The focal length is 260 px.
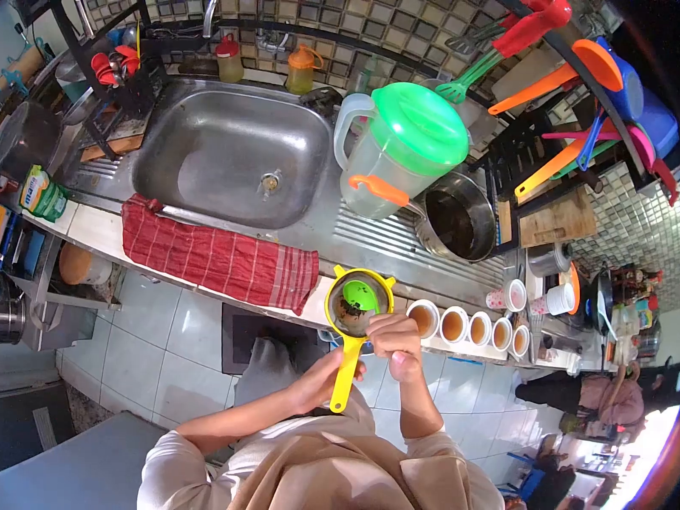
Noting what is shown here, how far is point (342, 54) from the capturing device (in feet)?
1.68

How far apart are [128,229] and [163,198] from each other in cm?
18.2

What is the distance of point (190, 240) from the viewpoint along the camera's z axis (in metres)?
0.43

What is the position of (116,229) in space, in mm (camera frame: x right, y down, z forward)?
(-459, -58, 394)

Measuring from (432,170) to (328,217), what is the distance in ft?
0.80

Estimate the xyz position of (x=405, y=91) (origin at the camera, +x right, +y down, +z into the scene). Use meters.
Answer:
(0.102, -0.236, 0.318)

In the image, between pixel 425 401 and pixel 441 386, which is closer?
pixel 425 401

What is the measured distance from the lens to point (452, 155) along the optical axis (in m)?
0.34

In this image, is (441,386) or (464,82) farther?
(441,386)

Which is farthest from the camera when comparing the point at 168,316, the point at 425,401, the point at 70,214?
the point at 168,316

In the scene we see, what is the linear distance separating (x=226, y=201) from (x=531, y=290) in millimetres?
909

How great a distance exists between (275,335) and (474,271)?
3.007 feet

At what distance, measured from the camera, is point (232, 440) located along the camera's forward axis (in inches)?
10.69

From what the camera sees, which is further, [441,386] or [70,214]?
[441,386]

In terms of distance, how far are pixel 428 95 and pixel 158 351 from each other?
1.53 meters

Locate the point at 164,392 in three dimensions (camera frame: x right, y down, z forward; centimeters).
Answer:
(-91.0, 74.1, 101.3)

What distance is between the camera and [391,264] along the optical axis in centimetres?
54.4

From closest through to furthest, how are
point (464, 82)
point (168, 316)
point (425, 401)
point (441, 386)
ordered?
point (464, 82), point (425, 401), point (168, 316), point (441, 386)

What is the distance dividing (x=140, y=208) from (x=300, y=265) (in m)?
0.35

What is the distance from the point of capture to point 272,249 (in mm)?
468

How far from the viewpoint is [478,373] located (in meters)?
1.47

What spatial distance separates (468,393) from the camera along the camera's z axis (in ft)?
4.80

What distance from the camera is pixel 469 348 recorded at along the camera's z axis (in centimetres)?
52.8
